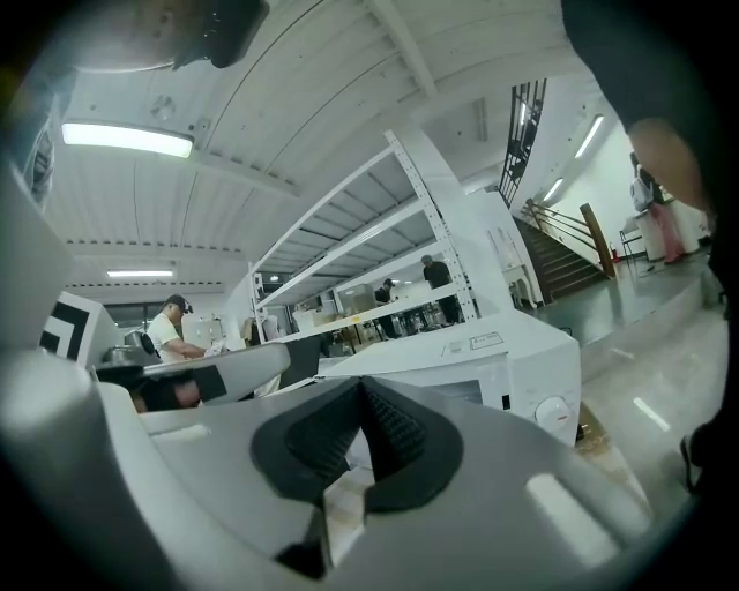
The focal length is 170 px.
I need to know which of the point at (490, 349) and the point at (424, 159) is farther from the camera.
the point at (424, 159)
The point at (383, 214) to the microwave seen at (485, 358), how far in inches?
60.3 in
Which is nearest the camera out of the point at (514, 253) and the microwave seen at (485, 358)?
the microwave seen at (485, 358)
Give me the range from the camera to the point at (385, 368). (in inches)
10.9 in
Estimate the distance from the camera to the point at (411, 150). (in inches)
45.9 in
Determine whether the point at (313, 135) is positioned at a distance of less than 20 in from the camera.
no
The point at (383, 214) closer than 81 in to the lens?
yes
Determine the distance from the point at (411, 150) to the point at (385, 368). (in inches)
63.2 in
